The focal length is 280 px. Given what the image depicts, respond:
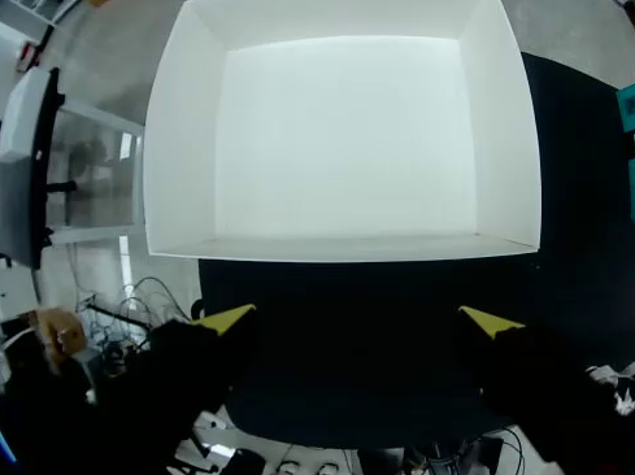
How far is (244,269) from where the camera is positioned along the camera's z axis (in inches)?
14.93

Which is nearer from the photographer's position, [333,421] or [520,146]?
[520,146]

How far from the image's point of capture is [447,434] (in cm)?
36.6

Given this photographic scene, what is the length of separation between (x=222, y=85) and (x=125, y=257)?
1.479m

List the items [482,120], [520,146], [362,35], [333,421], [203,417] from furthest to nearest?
1. [203,417]
2. [333,421]
3. [362,35]
4. [482,120]
5. [520,146]

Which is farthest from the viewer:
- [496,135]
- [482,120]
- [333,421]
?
[333,421]

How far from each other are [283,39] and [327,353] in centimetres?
47.1

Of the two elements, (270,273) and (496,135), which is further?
(270,273)

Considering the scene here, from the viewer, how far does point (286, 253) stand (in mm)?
241

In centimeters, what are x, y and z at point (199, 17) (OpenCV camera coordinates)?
(-17.4, -28.7, 25.4)

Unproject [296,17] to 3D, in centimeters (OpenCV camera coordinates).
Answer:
(-4.0, -29.7, 28.4)

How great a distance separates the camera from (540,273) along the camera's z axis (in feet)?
1.036

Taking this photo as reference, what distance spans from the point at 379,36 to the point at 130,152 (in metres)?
1.466

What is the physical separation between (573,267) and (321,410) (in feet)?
1.597

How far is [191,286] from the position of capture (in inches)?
50.67

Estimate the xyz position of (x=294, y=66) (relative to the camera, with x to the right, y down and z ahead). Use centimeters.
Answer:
(-4.1, -24.2, 33.6)

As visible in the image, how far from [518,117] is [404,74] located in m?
0.180

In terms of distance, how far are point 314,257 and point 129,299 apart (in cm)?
170.2

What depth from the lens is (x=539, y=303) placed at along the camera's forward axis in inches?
12.60

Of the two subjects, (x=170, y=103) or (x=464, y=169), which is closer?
(x=170, y=103)

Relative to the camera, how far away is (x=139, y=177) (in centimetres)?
121.8

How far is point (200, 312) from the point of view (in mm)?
1269

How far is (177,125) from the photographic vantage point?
0.894 ft
